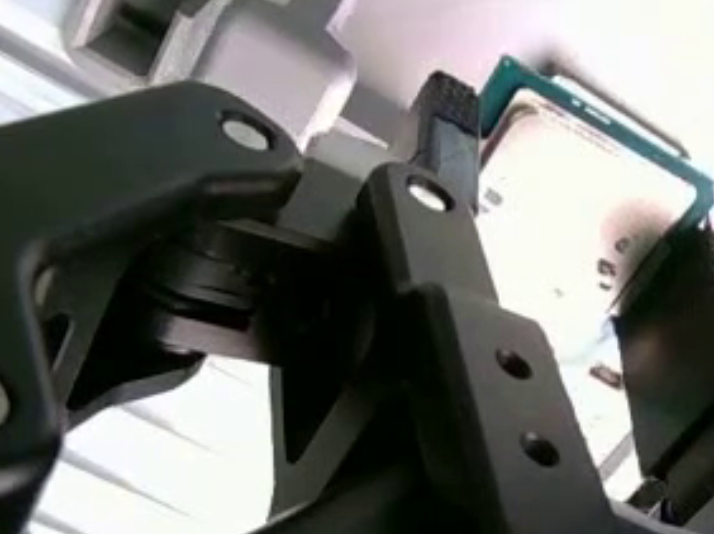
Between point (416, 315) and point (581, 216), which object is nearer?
point (416, 315)

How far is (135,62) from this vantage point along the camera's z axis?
0.329m

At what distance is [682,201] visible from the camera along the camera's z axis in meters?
0.148

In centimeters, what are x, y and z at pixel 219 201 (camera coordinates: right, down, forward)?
(-1.3, -0.6, 10.4)

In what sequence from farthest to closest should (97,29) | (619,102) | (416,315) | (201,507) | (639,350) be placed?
(201,507) > (619,102) > (97,29) > (639,350) > (416,315)

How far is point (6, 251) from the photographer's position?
82 mm

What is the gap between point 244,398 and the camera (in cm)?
42.6

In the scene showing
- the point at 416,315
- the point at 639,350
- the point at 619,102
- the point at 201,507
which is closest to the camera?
the point at 416,315

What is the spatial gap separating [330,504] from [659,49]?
29.1 cm

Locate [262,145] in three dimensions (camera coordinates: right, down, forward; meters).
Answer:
(-0.010, -0.013, 0.114)

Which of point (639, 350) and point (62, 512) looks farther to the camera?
point (62, 512)

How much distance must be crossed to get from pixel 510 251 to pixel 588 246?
12 mm

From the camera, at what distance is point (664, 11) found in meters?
0.322

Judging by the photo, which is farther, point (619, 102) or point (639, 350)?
point (619, 102)

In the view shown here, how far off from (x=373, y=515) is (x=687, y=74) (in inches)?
11.60

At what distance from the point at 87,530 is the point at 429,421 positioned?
417mm

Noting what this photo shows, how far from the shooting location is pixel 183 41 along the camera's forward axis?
12.48 inches

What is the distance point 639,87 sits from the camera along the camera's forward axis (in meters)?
0.343

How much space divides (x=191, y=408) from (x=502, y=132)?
31.0cm

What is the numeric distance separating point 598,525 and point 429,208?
1.79 inches

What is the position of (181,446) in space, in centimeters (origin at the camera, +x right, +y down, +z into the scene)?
(-7.5, 7.8, 44.1)

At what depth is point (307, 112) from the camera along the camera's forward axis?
0.703 feet

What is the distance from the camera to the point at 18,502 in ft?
0.220
